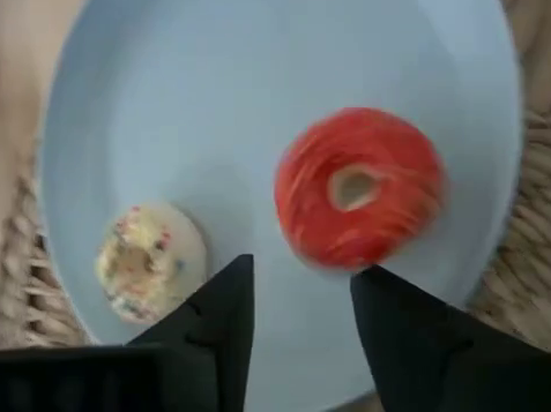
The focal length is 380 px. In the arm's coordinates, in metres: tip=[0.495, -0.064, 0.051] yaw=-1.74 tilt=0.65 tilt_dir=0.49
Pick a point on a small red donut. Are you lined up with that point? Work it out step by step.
Small red donut: pixel (359, 186)
Where the gripper would land, going straight down: (314, 272)
Error right in the image ≈ 0.014 m
Error up in the image ≈ 0.026 m
Image right, in the arm's axes = (cos(yaw), sin(yaw)) = (cos(-1.74), sin(-1.74)) = (-0.168, -0.986)
Image up, in the arm's axes = (-sin(yaw), cos(yaw)) = (0.986, -0.168)
Move = error right · image right + error up · image up = 0.014 · (-0.168, -0.986) + 0.026 · (0.986, -0.168) = (0.023, -0.018) m
New position = tip + move = (0.495, -0.064) + (0.023, -0.018) = (0.518, -0.082) m
Length of the move = √(0.023² + (-0.018)²) = 0.029 m
Lined up (within 0.02 m)? 0.029 ≥ 0.02, so no
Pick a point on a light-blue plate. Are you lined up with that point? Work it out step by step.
Light-blue plate: pixel (246, 90)
Where the gripper would land, going straight down: (314, 272)
Error right in the image ≈ -0.031 m
Error up in the image ≈ 0.071 m
Image right, in the arm's axes = (cos(yaw), sin(yaw)) = (cos(-1.74), sin(-1.74)) = (-0.168, -0.986)
Image up, in the arm's axes = (-sin(yaw), cos(yaw)) = (0.986, -0.168)
Move = error right · image right + error up · image up = -0.031 · (-0.168, -0.986) + 0.071 · (0.986, -0.168) = (0.075, 0.019) m
New position = tip + move = (0.495, -0.064) + (0.075, 0.019) = (0.570, -0.045) m
Length of the move = √(0.075² + 0.019²) = 0.077 m
Lined up (within 0.02 m)? 0.077 ≥ 0.02, so no
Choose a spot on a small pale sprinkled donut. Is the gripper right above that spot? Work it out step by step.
Small pale sprinkled donut: pixel (147, 261)
Where the gripper would land, going straight down: (314, 272)
Error right in the image ≈ -0.070 m
Error up in the image ≈ 0.003 m
Image right, in the arm's axes = (cos(yaw), sin(yaw)) = (cos(-1.74), sin(-1.74)) = (-0.168, -0.986)
Image up, in the arm's axes = (-sin(yaw), cos(yaw)) = (0.986, -0.168)
Move = error right · image right + error up · image up = -0.070 · (-0.168, -0.986) + 0.003 · (0.986, -0.168) = (0.015, 0.069) m
New position = tip + move = (0.495, -0.064) + (0.015, 0.069) = (0.510, 0.005) m
Length of the move = √(0.015² + 0.069²) = 0.071 m
Lined up (within 0.02 m)? 0.071 ≥ 0.02, so no
